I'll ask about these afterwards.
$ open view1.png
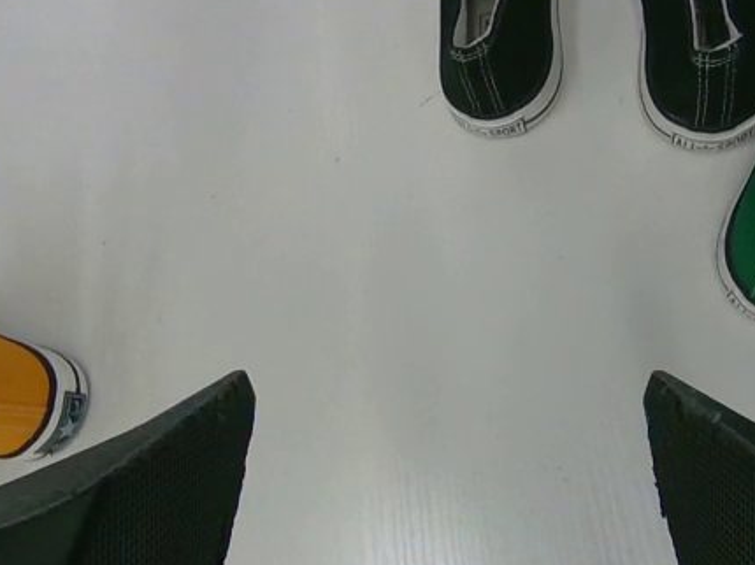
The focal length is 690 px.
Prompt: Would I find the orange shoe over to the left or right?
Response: left

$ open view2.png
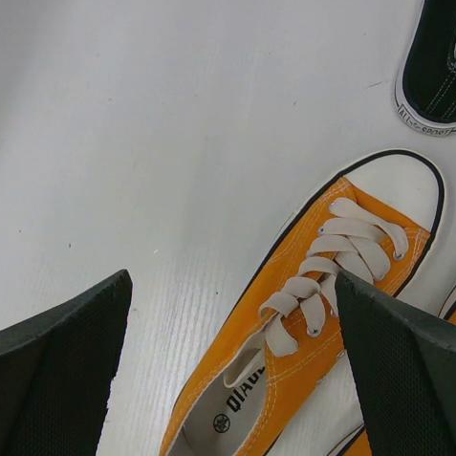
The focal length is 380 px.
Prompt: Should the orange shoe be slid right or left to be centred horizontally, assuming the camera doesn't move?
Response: left

